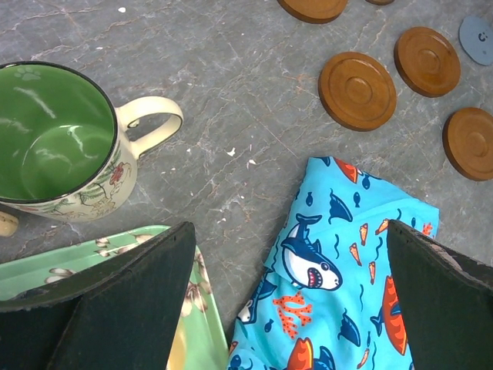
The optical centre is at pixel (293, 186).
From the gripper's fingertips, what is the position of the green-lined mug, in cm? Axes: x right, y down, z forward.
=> (-22.7, -4.8, 16.2)
